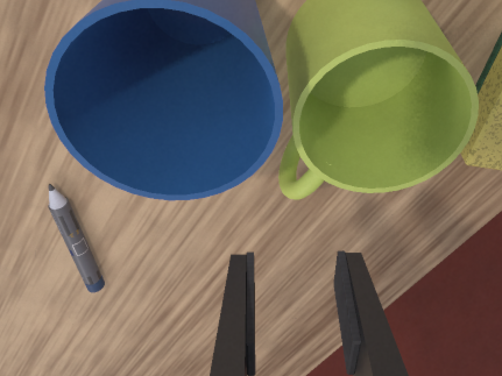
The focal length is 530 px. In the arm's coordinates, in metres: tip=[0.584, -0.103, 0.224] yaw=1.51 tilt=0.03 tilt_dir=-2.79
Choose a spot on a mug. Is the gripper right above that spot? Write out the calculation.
Mug: at (372, 93)
Going straight down, the gripper lands at: (277, 14)
Error right in the image ~ 0.056 m
Error up in the image ~ -0.048 m
Image right, in the arm's axes = (cos(yaw), sin(yaw)) = (cos(1.51), sin(1.51)) = (0.061, 0.998)
Image up, in the arm's axes = (-sin(yaw), cos(yaw)) = (-0.998, 0.061)
Move = error right * image right + error up * image up = 0.056 * (0.061, 0.998) + (-0.048) * (-0.998, 0.061) = (0.051, 0.053) m
Target = tip + move = (0.584, -0.103) + (0.051, 0.053) = (0.635, -0.050) m
Length of the move = sqrt(0.051**2 + 0.053**2) = 0.074 m
Lined up (within 0.02 m)? 0.074 >= 0.02, so no
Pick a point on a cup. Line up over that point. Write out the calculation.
Cup: at (169, 78)
Going straight down, the gripper lands at: (277, 14)
Error right in the image ~ -0.055 m
Error up in the image ~ -0.017 m
Image right, in the arm's axes = (cos(yaw), sin(yaw)) = (cos(1.51), sin(1.51)) = (0.061, 0.998)
Image up, in the arm's axes = (-sin(yaw), cos(yaw)) = (-0.998, 0.061)
Move = error right * image right + error up * image up = -0.055 * (0.061, 0.998) + (-0.017) * (-0.998, 0.061) = (0.014, -0.056) m
Target = tip + move = (0.584, -0.103) + (0.014, -0.056) = (0.598, -0.159) m
Length of the move = sqrt(0.014**2 + (-0.056)**2) = 0.058 m
Lined up already (within 0.02 m)? 0.058 >= 0.02, so no
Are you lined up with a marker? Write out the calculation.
Marker: at (75, 240)
Going straight down, the gripper lands at: (277, 14)
Error right in the image ~ -0.141 m
Error up in the image ~ -0.160 m
Image right, in the arm's axes = (cos(yaw), sin(yaw)) = (cos(1.51), sin(1.51)) = (0.061, 0.998)
Image up, in the arm's axes = (-sin(yaw), cos(yaw)) = (-0.998, 0.061)
Move = error right * image right + error up * image up = -0.141 * (0.061, 0.998) + (-0.160) * (-0.998, 0.061) = (0.151, -0.150) m
Target = tip + move = (0.584, -0.103) + (0.151, -0.150) = (0.735, -0.253) m
Length of the move = sqrt(0.151**2 + (-0.150)**2) = 0.213 m
Lined up (within 0.02 m)? 0.213 >= 0.02, so no
